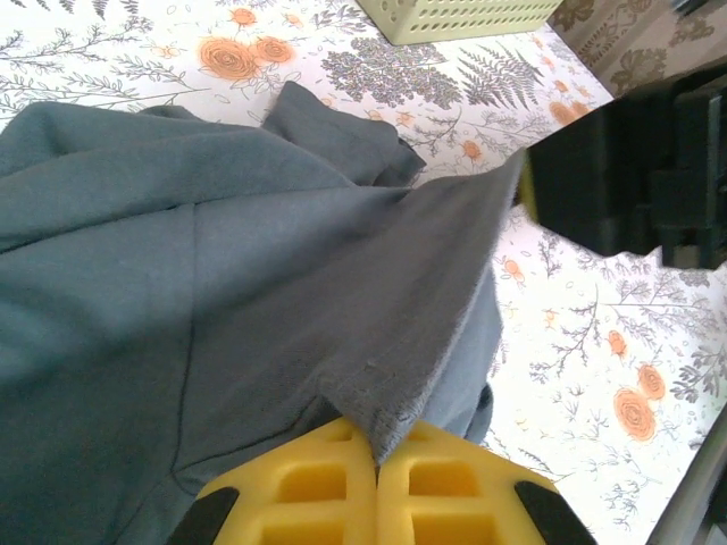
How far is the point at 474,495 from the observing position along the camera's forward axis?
0.065m

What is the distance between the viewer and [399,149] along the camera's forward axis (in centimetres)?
32.0

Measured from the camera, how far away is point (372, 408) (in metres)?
0.080

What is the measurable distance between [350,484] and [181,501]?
132 millimetres

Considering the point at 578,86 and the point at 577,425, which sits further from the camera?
the point at 578,86

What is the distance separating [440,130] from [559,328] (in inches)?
7.70

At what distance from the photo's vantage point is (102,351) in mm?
174

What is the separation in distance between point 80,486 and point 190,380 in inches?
2.15

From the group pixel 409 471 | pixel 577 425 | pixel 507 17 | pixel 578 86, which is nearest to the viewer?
pixel 409 471

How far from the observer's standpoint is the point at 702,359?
385mm

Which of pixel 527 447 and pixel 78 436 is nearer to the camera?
pixel 78 436

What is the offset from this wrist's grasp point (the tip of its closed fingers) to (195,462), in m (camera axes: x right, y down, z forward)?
(-0.067, 0.038, 0.074)

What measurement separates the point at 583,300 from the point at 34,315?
358mm

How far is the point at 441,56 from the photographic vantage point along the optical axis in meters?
0.449

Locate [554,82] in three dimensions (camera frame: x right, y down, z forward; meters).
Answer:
(0.224, -0.228, 0.523)

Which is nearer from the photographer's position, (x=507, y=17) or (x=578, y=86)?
(x=507, y=17)

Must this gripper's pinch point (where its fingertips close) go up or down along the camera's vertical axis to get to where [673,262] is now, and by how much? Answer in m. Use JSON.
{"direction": "up", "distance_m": 0.038}

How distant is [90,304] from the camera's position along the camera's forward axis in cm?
16.6

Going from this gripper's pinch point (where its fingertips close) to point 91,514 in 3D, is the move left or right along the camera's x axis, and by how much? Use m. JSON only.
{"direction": "left", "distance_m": 0.107}

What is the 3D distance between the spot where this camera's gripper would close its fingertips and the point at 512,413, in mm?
215

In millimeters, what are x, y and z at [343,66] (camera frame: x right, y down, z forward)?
(-20, -177, 377)

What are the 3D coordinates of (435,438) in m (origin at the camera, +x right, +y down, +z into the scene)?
(0.012, 0.029, 0.078)

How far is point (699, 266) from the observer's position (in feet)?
0.504

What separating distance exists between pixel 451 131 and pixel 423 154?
0.052m

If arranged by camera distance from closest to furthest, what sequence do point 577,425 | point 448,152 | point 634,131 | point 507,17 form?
point 634,131, point 577,425, point 448,152, point 507,17

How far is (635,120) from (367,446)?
151 mm

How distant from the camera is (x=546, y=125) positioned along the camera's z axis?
0.469 meters
